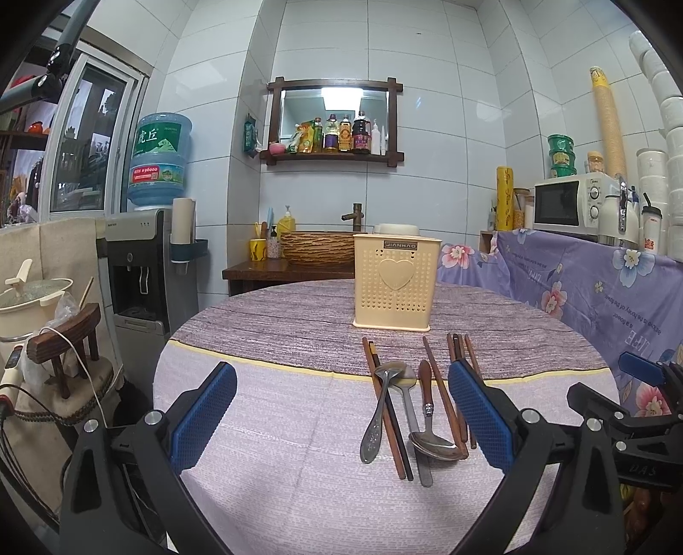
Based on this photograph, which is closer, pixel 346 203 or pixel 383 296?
pixel 383 296

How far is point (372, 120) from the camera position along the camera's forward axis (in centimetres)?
125.0

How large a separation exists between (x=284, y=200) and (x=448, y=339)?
3.975ft

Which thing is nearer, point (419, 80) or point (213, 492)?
point (213, 492)

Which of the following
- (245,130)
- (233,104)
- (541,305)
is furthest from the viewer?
(245,130)

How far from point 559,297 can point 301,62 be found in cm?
178.4

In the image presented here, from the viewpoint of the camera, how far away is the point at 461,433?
0.187 m

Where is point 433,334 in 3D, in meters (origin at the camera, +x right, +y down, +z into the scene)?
(0.149, 0.080, 0.410)

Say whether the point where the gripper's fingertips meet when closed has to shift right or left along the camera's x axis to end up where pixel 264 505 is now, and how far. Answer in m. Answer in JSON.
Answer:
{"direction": "left", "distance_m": 0.051}

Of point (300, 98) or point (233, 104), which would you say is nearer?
point (233, 104)

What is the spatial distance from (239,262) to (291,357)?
0.926 m

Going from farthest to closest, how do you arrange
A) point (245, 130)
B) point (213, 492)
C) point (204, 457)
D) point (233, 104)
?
point (245, 130)
point (233, 104)
point (204, 457)
point (213, 492)

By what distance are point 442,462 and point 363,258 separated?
313mm

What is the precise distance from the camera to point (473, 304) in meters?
0.567

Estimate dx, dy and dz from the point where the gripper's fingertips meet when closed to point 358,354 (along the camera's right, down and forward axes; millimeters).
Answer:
(22, 57, 214)

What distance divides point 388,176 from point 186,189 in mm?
1022

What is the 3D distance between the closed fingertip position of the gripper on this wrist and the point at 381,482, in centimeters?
10.9

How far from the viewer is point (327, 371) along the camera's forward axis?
30.2cm

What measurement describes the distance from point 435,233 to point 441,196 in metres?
0.219

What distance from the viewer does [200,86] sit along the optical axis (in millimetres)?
833

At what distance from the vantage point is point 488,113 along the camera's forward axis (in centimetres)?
119.6

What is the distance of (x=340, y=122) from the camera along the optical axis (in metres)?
1.198

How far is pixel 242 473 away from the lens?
0.145m

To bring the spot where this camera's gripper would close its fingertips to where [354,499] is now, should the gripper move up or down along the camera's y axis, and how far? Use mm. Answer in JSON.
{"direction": "down", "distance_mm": 107}

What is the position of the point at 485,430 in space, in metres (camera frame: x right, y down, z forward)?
(0.049, 0.049, 0.069)

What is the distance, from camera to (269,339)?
37.8cm

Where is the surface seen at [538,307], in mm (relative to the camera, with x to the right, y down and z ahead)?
(748, 79, 798)
